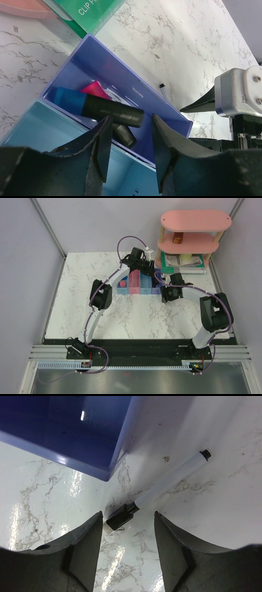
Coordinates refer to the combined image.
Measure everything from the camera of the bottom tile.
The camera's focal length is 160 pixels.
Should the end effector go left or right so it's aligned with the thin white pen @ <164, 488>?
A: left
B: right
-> B: right
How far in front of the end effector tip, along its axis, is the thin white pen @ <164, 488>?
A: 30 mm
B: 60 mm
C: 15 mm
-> C: 15 mm
